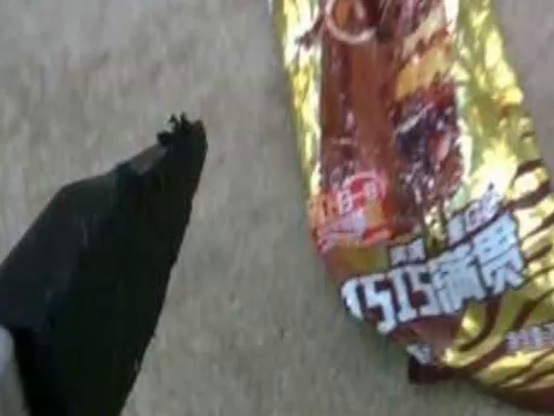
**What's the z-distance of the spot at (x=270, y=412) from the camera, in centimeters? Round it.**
17 cm.

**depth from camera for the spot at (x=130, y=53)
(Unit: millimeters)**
209 mm.

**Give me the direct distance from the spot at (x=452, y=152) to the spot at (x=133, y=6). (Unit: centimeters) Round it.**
12 cm.

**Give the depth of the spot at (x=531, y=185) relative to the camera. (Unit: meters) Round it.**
0.16 m.

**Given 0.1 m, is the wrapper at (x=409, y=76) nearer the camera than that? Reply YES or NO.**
NO.

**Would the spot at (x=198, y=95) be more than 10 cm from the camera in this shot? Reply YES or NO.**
YES.

